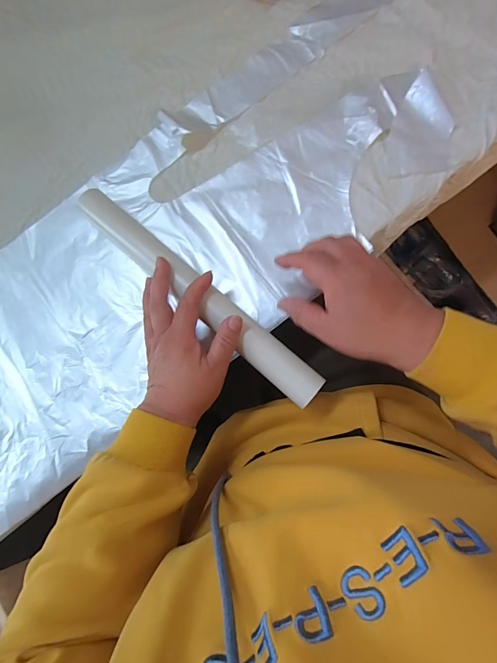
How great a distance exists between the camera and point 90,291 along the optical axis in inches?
17.18

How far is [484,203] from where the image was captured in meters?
0.61

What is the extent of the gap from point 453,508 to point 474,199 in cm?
60.4

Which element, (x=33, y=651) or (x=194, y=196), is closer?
(x=33, y=651)

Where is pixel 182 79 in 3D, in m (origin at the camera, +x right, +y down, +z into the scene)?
(-0.087, -0.331, 0.452)

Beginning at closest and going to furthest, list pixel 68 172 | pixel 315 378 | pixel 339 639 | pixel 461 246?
pixel 339 639 < pixel 315 378 < pixel 68 172 < pixel 461 246

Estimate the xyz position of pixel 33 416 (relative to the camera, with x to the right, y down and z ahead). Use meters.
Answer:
(-0.264, 0.104, 0.425)

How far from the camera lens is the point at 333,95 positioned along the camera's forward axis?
0.41m

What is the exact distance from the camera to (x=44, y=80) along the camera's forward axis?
47.7cm

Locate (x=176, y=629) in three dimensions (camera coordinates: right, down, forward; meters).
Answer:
(-0.043, 0.178, 0.208)

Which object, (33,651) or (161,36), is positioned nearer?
(33,651)

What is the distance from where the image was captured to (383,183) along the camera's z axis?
397 millimetres

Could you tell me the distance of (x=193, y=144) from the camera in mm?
434

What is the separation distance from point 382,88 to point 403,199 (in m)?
0.14

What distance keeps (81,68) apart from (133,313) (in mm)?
355

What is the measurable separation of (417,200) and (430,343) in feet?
0.65

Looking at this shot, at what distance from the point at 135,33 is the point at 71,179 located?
0.22m

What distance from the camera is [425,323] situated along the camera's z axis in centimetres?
28.2

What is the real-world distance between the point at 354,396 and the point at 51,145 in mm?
511

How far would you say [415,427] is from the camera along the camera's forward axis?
0.38m

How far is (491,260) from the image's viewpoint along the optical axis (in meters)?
0.61

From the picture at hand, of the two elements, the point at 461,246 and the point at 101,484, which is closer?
the point at 101,484

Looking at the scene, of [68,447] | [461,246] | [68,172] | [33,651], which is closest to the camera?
[33,651]
